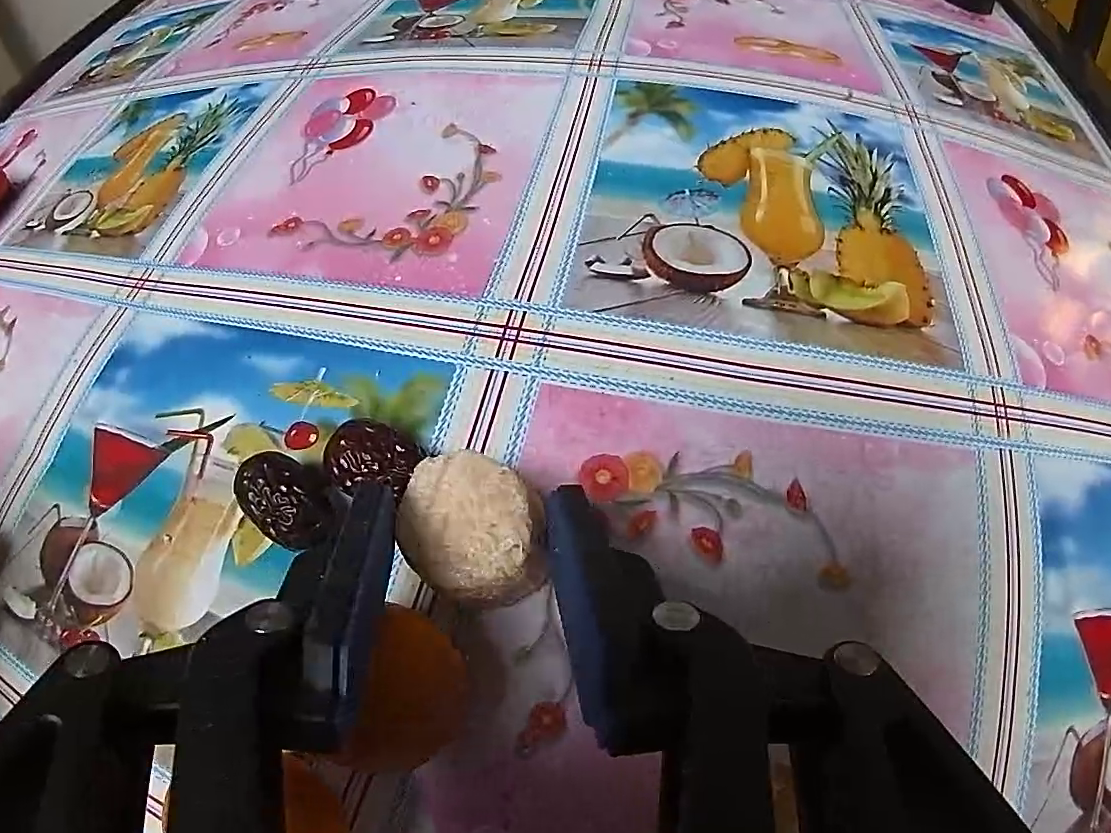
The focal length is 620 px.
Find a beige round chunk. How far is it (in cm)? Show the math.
Pixel: (469, 519)
Edges: (470, 451), (470, 603)
Apparent size = 603 − 451 = 152 px
Physical size ≈ 3.2 cm
Depth = focal length × physical size ÷ apparent size = 620 × 3.2 ÷ 152 = 13.1 cm
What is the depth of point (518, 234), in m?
0.193
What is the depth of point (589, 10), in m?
0.291
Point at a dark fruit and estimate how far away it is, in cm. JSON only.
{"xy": [280, 492], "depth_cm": 13.7}
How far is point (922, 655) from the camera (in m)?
0.098
